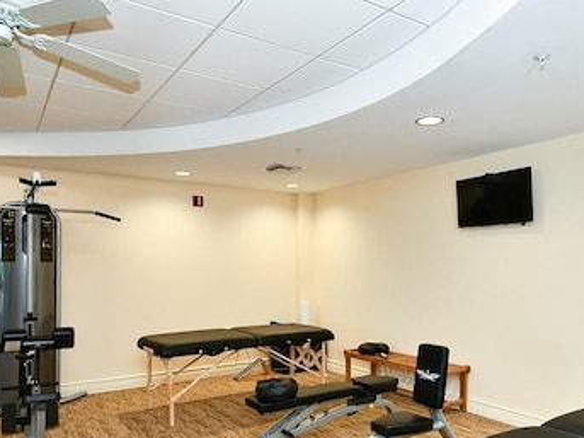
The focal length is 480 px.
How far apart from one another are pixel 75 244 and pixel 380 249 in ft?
10.3

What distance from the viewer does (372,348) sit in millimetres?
4723

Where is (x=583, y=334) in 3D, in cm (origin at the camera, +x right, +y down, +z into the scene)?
(210, 83, 328)

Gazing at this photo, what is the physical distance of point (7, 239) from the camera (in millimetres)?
4347

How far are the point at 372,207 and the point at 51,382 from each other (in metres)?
3.56

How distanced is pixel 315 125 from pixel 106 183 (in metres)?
2.79

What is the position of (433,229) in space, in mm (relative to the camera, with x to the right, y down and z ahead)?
(1361, 108, 4543)

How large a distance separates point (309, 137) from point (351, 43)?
1.09m

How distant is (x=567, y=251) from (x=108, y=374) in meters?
4.45

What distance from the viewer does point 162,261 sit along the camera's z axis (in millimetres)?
5414

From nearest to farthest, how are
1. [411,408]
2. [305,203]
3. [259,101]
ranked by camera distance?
[259,101] → [411,408] → [305,203]

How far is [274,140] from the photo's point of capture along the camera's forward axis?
378 centimetres

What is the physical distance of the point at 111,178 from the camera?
206 inches

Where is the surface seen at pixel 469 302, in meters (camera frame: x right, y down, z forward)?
(1.58, 0.74, 4.13)

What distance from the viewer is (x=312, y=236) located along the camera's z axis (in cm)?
629

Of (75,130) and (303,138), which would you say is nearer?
(303,138)

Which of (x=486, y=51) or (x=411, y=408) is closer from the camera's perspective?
(x=486, y=51)

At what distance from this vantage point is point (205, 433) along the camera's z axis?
365 centimetres

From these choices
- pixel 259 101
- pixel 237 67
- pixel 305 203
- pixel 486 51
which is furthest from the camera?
pixel 305 203

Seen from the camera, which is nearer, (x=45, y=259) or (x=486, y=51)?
(x=486, y=51)

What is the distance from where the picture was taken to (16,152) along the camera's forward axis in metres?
4.43

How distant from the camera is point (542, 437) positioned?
1.70 meters

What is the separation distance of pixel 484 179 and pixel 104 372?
4.14m
